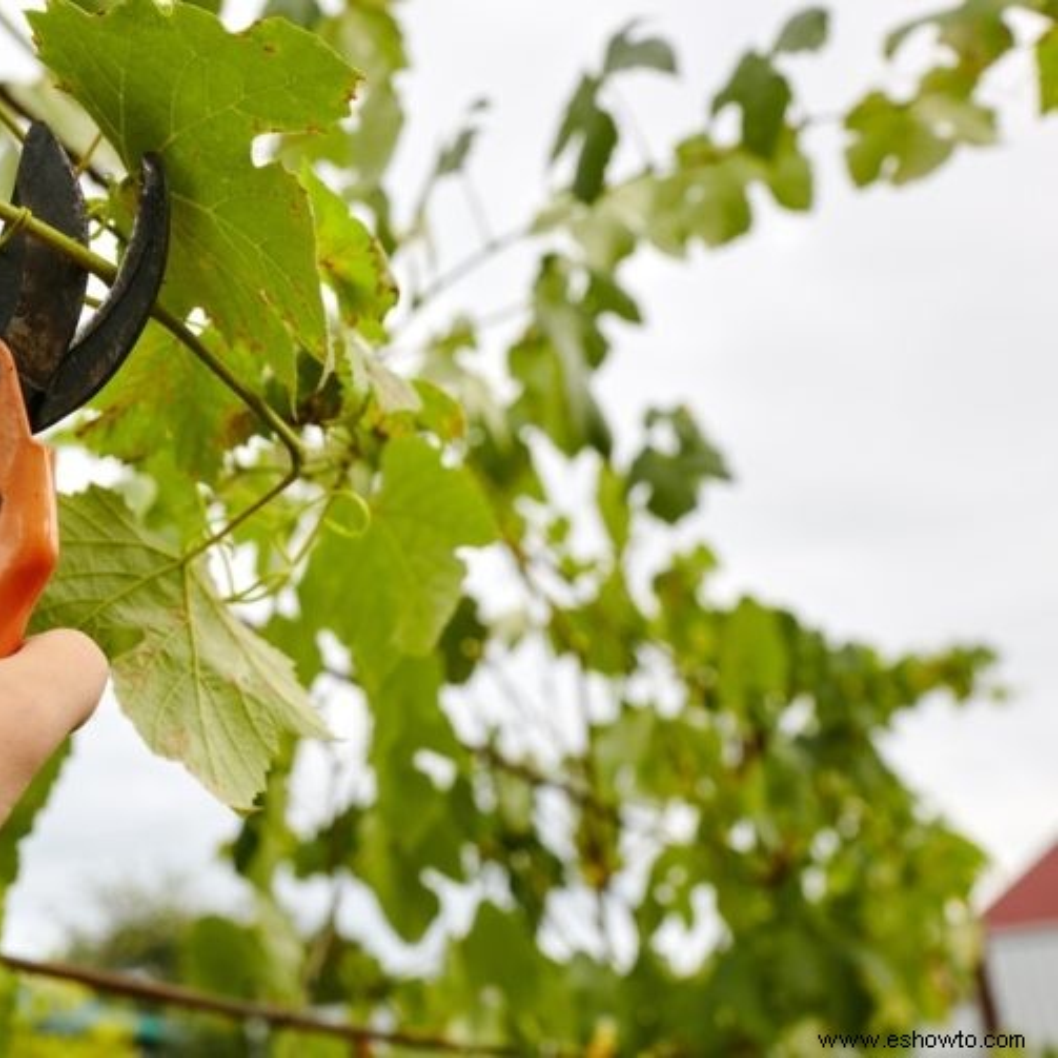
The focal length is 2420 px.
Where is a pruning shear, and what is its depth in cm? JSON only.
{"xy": [1, 465], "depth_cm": 50.9}
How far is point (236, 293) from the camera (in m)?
0.584
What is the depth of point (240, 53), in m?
0.562
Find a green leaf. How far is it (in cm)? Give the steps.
Pixel: (173, 650)
Endpoints: (59, 503), (266, 764)
Apparent size = √((266 - 59)² + (764 - 503)²) = 333 px
Physical size ≈ 8.7 cm
Distance = focal length · physical size / apparent size = 2420 · 8.7 / 333 = 63.2 cm
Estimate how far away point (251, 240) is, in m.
0.568
